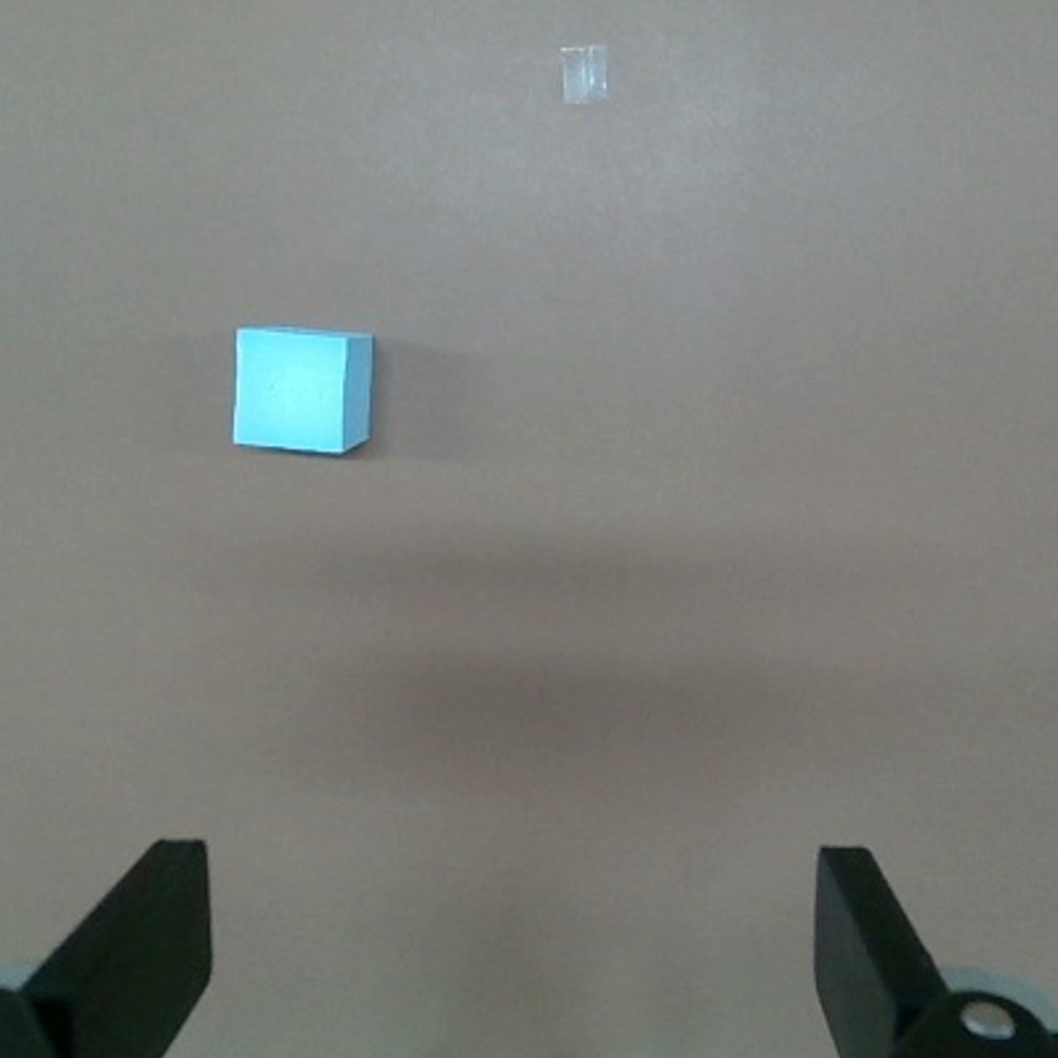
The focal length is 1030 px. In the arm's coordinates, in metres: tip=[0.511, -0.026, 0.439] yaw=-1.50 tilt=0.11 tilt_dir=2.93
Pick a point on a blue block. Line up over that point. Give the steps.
Blue block: at (304, 384)
Where the gripper would land: (587, 435)
Error right in the picture ~ -0.145 m
Error up in the picture ~ 0.040 m
Picture right, in the arm's axes = (cos(yaw), sin(yaw)) = (cos(-1.50), sin(-1.50)) = (0.071, -0.997)
Picture up, in the arm's axes = (-sin(yaw), cos(yaw)) = (0.997, 0.071)
Move = error right * picture right + error up * picture up = -0.145 * (0.071, -0.997) + 0.040 * (0.997, 0.071) = (0.030, 0.147) m
New position = tip + move = (0.511, -0.026) + (0.030, 0.147) = (0.541, 0.121) m
Length of the move = sqrt(0.030**2 + 0.147**2) = 0.150 m
Lined up to begin with (within 0.02 m)? 0.150 >= 0.02, so no
